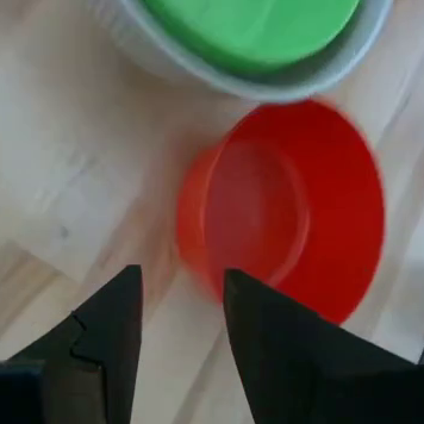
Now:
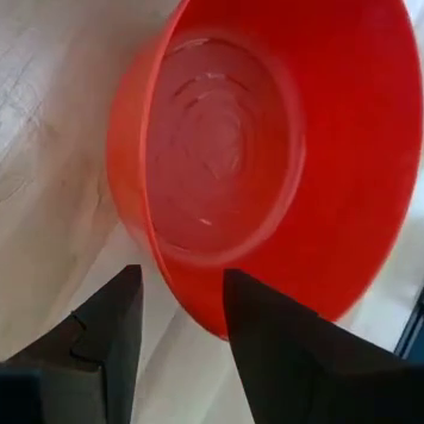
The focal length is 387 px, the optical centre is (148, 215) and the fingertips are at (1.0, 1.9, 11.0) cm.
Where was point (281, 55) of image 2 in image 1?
[291, 158]
